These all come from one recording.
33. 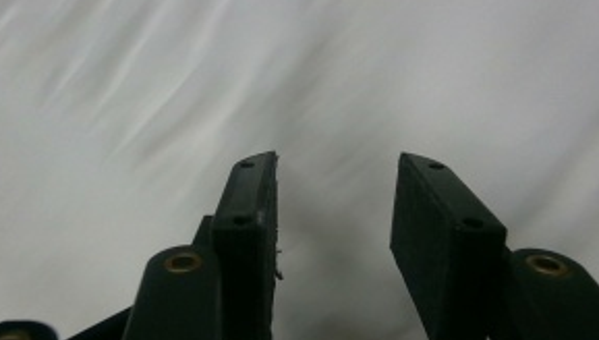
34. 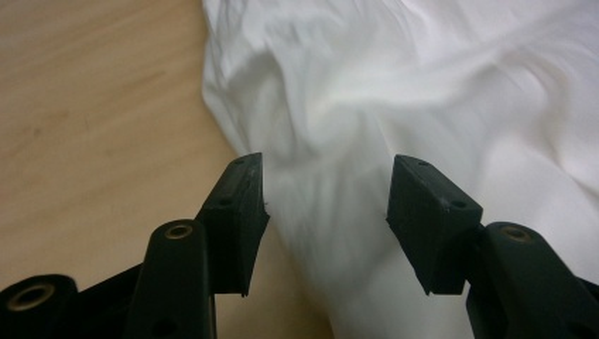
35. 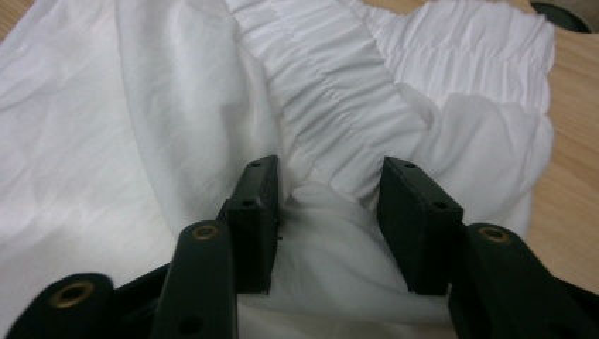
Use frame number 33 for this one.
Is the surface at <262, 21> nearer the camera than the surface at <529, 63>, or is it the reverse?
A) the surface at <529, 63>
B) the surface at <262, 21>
A
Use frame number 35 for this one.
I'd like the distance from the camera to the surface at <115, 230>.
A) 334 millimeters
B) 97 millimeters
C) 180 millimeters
B
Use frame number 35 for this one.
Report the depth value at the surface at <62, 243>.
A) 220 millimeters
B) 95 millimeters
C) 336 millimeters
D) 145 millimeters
B
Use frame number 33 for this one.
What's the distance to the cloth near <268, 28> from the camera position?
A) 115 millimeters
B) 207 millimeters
B
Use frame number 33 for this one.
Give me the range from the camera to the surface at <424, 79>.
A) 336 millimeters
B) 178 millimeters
B
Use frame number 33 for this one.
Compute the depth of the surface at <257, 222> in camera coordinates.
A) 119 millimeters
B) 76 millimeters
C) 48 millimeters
B
